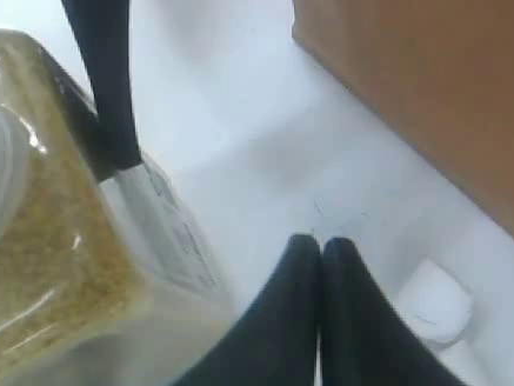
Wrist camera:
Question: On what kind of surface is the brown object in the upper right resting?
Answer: The brown object in the upper right is resting on a white surface.

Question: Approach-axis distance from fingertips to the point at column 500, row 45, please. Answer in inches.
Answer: about 1.7 inches

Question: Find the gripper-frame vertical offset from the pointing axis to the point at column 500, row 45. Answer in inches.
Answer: 1.5 inches up

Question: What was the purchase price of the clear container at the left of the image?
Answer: The price of the clear container cannot be determined from the photo.

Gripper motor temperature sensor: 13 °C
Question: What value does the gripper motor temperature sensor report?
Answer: The gripper motor temperature sensor reports 13 °C.

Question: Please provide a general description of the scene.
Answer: The photo shows a close view of a pale surface with dark gripper parts reaching in from the edges. A clear container with yellowish-brown contents is at the left, and a plain brown object is at the upper right. Small white objects are visible at the lower right.

